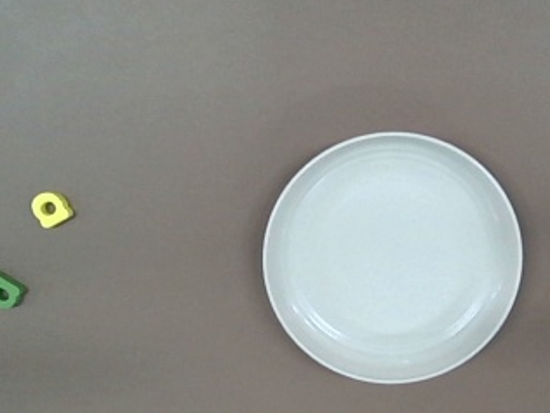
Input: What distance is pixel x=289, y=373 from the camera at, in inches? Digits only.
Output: 22.0
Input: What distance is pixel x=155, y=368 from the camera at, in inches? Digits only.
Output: 22.6
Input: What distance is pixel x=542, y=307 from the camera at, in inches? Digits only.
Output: 20.5
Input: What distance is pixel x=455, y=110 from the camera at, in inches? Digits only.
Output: 19.9
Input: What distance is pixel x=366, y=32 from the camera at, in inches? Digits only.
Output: 19.9
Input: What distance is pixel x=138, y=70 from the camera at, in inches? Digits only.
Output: 21.0
